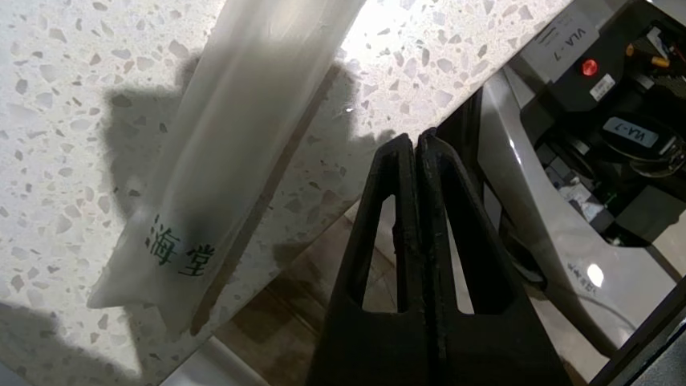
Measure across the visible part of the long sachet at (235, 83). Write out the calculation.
Physical span ≈ 3.2 cm
Endpoints: (198, 65), (303, 117)
Apparent span = √((303 - 198)² + (117 - 65)²) = 117 px
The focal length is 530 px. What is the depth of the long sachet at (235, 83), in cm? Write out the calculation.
Distance = focal length × physical span / apparent span = 530 × 3.2 / 117 = 14.5 cm
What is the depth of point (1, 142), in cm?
14.6
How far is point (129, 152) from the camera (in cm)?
15.1
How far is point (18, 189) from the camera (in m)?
0.150
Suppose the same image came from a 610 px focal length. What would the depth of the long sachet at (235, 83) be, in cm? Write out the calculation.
Distance = focal length × physical span / apparent span = 610 × 3.2 / 117 = 16.7 cm
